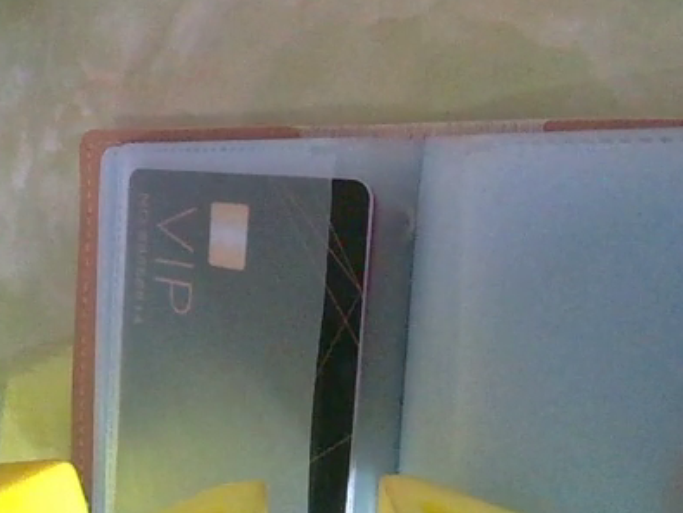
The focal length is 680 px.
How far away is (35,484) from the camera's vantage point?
0.383 ft

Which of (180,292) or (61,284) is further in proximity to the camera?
(61,284)

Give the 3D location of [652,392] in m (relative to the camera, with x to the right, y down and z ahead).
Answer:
(0.033, 0.015, 0.074)

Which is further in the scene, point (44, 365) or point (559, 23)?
point (44, 365)

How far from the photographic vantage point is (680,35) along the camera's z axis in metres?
0.09

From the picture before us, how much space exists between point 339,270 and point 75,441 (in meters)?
0.10

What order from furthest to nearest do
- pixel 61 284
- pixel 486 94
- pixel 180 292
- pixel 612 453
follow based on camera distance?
pixel 61 284, pixel 180 292, pixel 486 94, pixel 612 453

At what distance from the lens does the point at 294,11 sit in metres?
0.12

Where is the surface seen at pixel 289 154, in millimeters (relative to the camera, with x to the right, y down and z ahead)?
(-8, -16, 106)

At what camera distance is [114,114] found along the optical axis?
0.15 meters

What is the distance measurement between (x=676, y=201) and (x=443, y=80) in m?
0.04

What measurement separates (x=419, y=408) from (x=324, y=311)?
0.02 m

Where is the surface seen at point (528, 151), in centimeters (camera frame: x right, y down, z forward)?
(2.2, -1.3, 8.2)

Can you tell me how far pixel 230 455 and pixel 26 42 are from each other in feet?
0.40

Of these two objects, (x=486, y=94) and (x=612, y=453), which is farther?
(x=486, y=94)

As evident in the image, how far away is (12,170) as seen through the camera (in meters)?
0.17

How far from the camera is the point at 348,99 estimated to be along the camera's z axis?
4.47 inches

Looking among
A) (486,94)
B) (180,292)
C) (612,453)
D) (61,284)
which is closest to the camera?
(612,453)

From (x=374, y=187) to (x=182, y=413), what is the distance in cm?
5.6

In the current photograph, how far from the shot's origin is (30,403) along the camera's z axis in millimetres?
173

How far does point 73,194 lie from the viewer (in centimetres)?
16.0

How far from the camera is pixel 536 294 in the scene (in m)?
0.08
